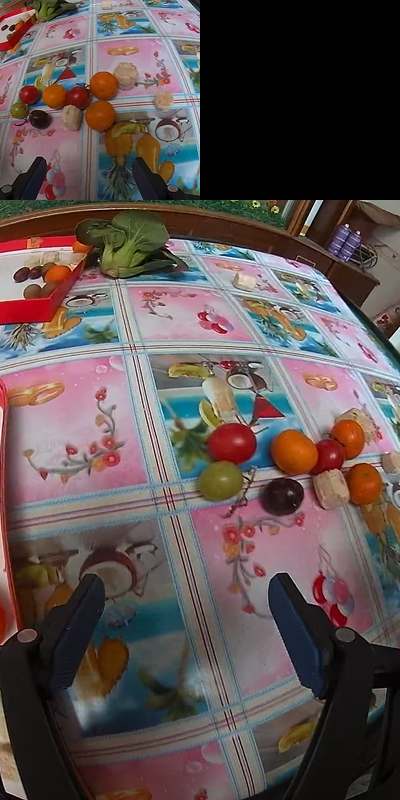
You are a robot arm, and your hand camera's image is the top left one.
Confirm or deny: the mandarin at pixel 100,115 is wider than 2.1 centimeters.
a: No
b: Yes
Answer: b
How far off is the mandarin at pixel 100,115 from whoever took this picture?
a: 8 centimeters
b: 16 centimeters
Answer: b
